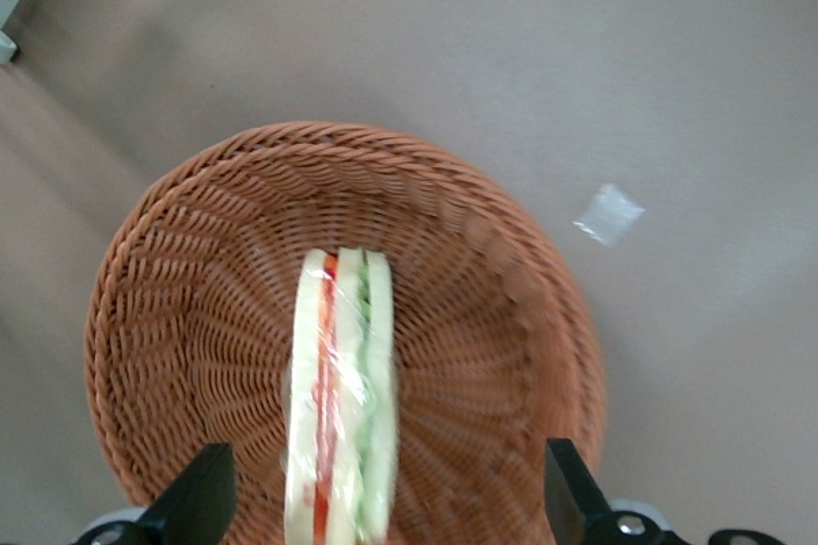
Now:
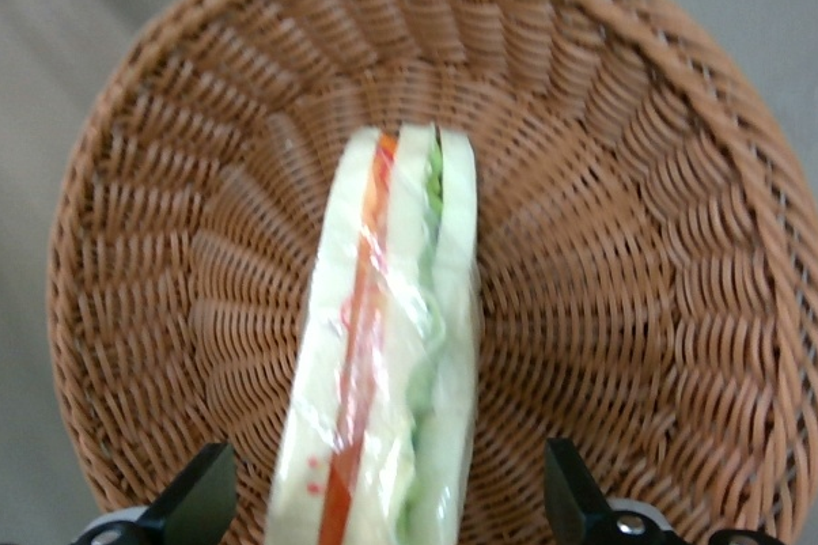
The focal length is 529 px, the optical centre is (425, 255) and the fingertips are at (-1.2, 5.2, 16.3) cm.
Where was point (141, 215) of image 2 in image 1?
[150, 308]
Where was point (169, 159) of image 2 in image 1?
[168, 267]
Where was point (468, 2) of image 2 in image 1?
[379, 173]
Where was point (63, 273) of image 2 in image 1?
[97, 359]
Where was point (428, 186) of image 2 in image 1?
[360, 296]
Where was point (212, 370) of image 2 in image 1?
[209, 410]
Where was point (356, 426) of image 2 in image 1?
[328, 463]
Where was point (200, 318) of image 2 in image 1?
[197, 374]
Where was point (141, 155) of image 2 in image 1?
[149, 269]
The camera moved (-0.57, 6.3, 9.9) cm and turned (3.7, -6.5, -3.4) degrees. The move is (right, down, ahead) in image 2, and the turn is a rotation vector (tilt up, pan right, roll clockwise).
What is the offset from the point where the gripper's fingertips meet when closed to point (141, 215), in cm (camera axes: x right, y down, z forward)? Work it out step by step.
In image 1: (150, 308)
Lens distortion: small
Without the rotation = (150, 308) rotated by (-3.7, 6.5, 3.4) degrees = (217, 325)
Parallax in y = 325 − 215 = 110 px
Pixels from centre = 325 − 255 = 70 px
Depth = (focal length × move down − pixels from centre × move ahead) / parallax = (529 × 6.3 − 70 × 9.9) / 110 = (3332.7 − 693) / 110 = 2639.7 / 110 = 24.0 cm
Right of the camera = (x − centre x) × depth / focal length = (141 − 425) × 24.0 / 529 = -12.9 cm
Down from the camera = (y − centre y) × depth / focal length = (215 − 255) × 24.0 / 529 = -1.8 cm
From the fingertips = (right, down, depth) − fingertips = (-12.9, -1.8, 24.0) − (-1.2, 5.2, 16.3) = (-11.7, -7.0, 7.7) cm
Between the fingers? no
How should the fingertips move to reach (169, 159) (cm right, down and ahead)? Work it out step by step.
In image 1: (168, 267)
Lens distortion: small
Without the rotation = (168, 267) rotated by (-3.7, 6.5, 3.4) degrees = (237, 287)
Parallax in y = 287 − 159 = 128 px
Pixels from centre = 287 − 255 = 32 px
Depth = (focal length × move down − pixels from centre × move ahead) / parallax = (529 × 6.3 − 32 × 9.9) / 128 = (3332.7 − 316.8) / 128 = 3015.9 / 128 = 23.6 cm
Right of the camera = (x − centre x) × depth / focal length = (169 − 425) × 23.6 / 529 = -11.4 cm
Down from the camera = (y − centre y) × depth / focal length = (159 − 255) × 23.6 / 529 = -4.3 cm
From the fingertips = (right, down, depth) − fingertips = (-11.4, -4.3, 23.6) − (-1.2, 5.2, 16.3) = (-10.2, -9.5, 7.3) cm
Between the fingers? no
